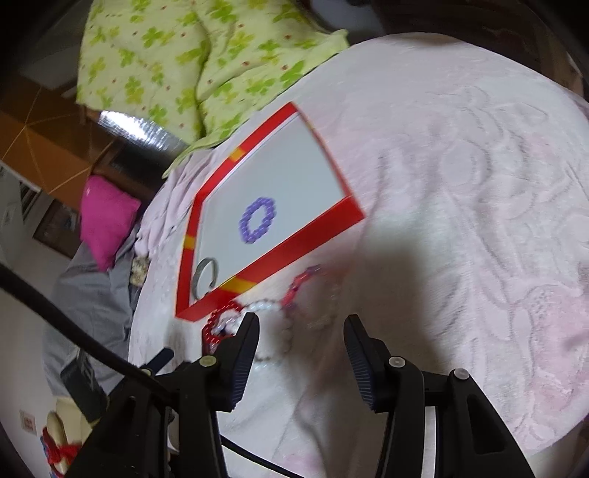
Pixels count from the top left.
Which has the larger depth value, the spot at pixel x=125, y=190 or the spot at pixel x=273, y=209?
The spot at pixel x=125, y=190
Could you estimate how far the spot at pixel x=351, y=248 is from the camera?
174 mm
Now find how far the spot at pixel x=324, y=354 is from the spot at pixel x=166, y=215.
666 mm
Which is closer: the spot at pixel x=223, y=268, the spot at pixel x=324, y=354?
The spot at pixel x=324, y=354
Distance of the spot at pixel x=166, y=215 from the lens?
615 mm
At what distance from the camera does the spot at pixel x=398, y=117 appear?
193 mm
